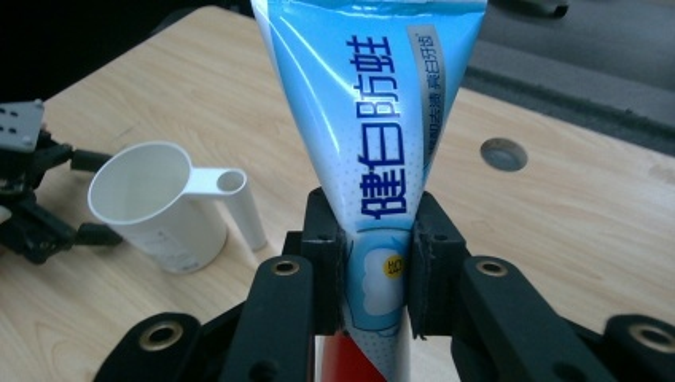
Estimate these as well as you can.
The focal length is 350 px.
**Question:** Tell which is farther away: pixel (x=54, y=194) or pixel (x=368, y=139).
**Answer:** Pixel (x=54, y=194)

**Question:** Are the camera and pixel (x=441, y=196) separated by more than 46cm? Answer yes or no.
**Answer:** No

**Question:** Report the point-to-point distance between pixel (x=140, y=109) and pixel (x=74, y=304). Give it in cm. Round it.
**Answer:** About 26cm

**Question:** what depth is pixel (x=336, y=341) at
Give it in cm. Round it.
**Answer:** About 9cm

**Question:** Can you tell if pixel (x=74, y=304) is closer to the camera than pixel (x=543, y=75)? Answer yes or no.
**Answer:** Yes

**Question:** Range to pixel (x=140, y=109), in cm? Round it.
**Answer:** About 45cm

